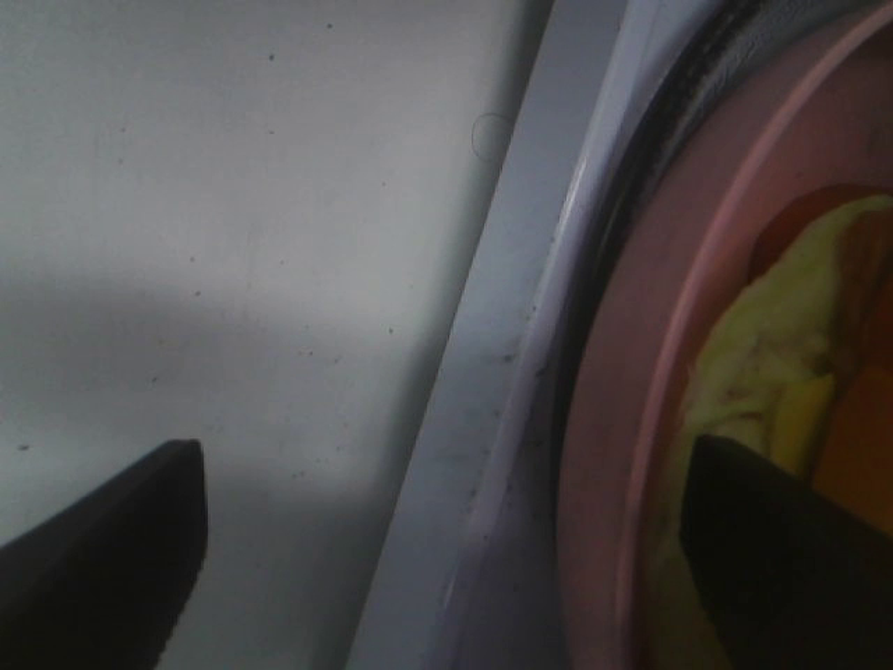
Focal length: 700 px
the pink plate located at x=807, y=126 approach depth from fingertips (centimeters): 6
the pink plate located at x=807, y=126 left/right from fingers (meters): 0.08 right
